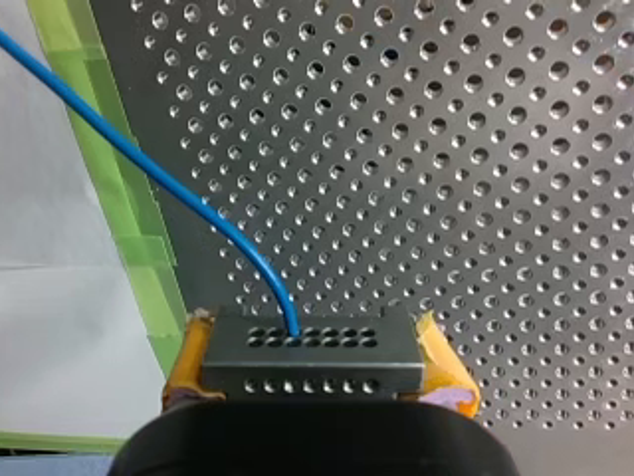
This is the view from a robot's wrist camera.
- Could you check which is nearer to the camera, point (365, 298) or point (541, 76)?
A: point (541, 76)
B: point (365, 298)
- A
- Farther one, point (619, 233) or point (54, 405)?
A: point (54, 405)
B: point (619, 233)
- A
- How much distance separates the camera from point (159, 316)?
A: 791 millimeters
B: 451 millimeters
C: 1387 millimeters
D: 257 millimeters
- B
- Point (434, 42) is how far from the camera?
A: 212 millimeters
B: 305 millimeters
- B
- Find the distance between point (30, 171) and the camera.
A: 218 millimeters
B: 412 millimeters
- B
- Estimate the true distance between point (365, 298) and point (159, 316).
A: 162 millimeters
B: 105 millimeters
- A
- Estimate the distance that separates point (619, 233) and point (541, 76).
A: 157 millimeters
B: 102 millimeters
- B
